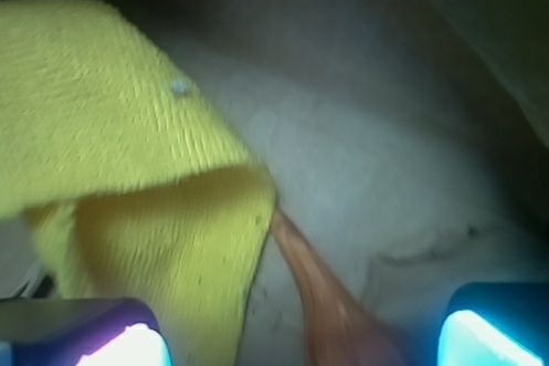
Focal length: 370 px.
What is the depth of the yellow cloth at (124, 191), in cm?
9.8
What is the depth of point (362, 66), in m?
0.119
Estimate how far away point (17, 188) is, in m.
0.087
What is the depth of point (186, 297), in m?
0.121
